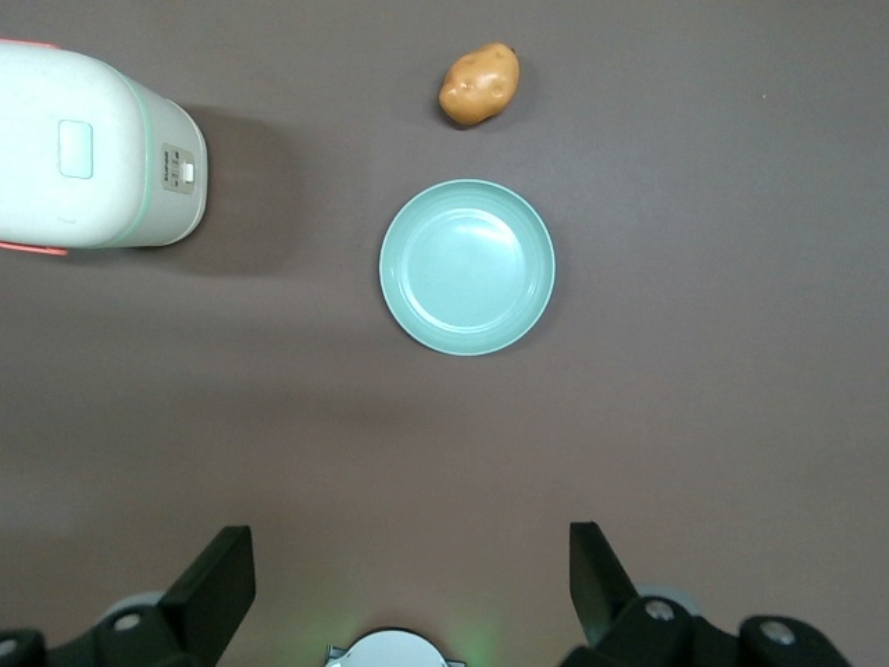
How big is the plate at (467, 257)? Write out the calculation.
Actual size: about 19.8 cm
Edges: (467, 179), (467, 355)
Size in pixels = 355 - 179 = 176 px
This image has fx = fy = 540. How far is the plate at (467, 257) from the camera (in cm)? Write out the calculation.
Distance from the camera = focal length * actual size / size in pixels = 540 * 19.8 / 176 = 60.8 cm
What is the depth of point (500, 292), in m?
0.626
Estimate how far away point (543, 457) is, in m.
0.665
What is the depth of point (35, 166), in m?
0.435
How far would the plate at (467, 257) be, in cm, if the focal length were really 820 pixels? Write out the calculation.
Distance from the camera = focal length * actual size / size in pixels = 820 * 19.8 / 176 = 92.2 cm
